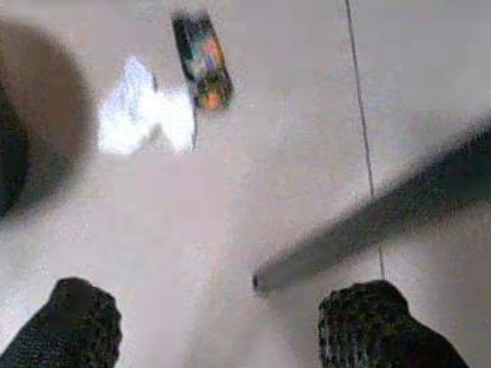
Does the width of the wrapper exceed 0.02 m?

Yes

longest dimension the wrapper
Tell me briefly.

The real-world length of the wrapper comes to approximately 0.112 m.

how far apart the wrapper and the tissue
Tell me briefly.

The straight-line distance between the wrapper and the tissue is 0.093 m.

